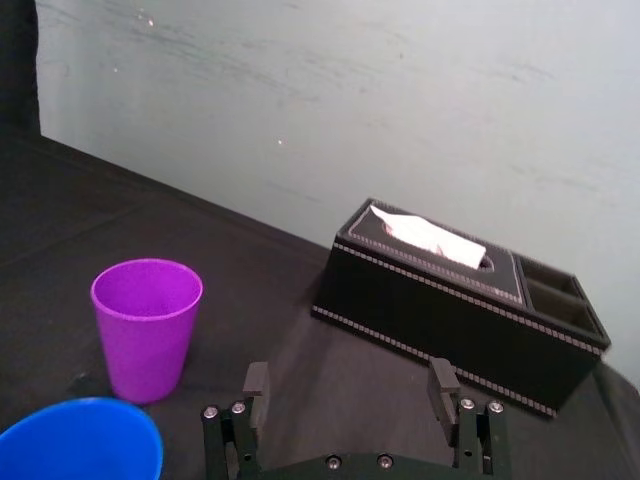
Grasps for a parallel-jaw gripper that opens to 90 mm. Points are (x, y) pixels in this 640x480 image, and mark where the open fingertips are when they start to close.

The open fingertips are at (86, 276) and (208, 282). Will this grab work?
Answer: No

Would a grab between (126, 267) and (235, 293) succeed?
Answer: No

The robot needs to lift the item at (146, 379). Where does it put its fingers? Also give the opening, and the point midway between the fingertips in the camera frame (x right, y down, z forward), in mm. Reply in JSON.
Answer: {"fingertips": [[71, 323], [213, 321]], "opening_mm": 85, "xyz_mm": [-115, 50, 256]}

